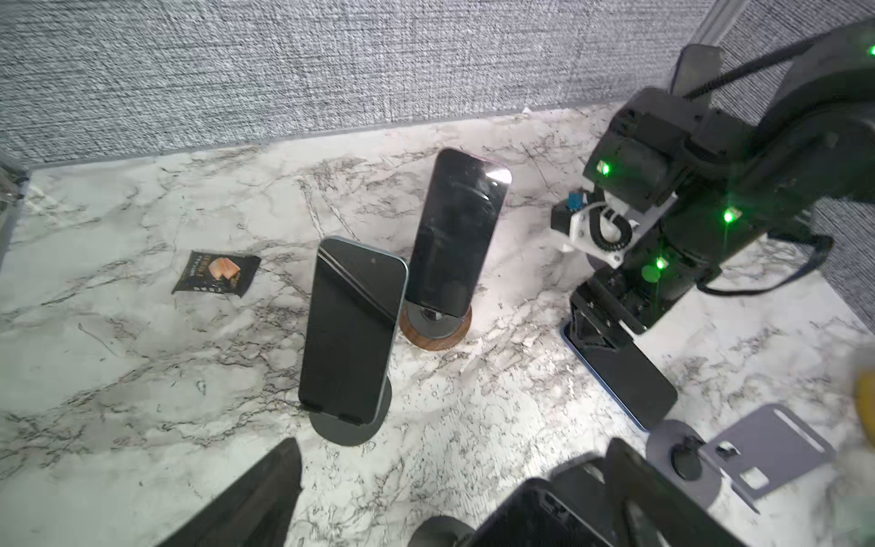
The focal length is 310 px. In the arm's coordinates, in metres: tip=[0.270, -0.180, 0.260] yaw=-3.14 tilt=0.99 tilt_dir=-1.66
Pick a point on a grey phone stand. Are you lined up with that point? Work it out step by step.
Grey phone stand: pixel (758, 451)
Spot straight below the gripper: (413, 459)
Offset right in the picture ≈ 0.305 m
Offset up in the picture ≈ 0.006 m
Picture right, in the arm's axes = (cos(yaw), sin(yaw)) = (cos(-3.14), sin(-3.14)) = (-1.000, -0.002)
Picture up, in the arm's axes = (-sin(yaw), cos(yaw)) = (0.002, -1.000)
Move = offset right * picture right + offset up * picture up = 0.305 * (-1.000, -0.002) + 0.006 * (0.002, -1.000) = (-0.305, -0.007) m
Target = tip + move = (0.270, -0.180) + (-0.305, -0.007) = (-0.035, -0.187) m
Length of the move = sqrt((-0.305)^2 + (-0.007)^2) = 0.305 m
Lined up (within 0.02 m)? 0.305 >= 0.02, so no
